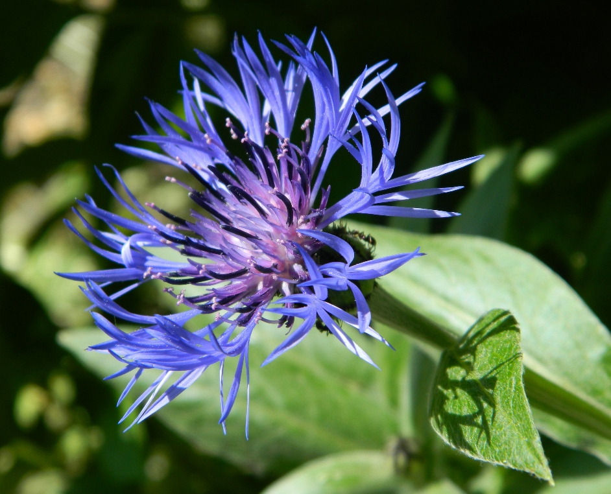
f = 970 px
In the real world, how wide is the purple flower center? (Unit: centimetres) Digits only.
2.6
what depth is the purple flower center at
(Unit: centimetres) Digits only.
11.8
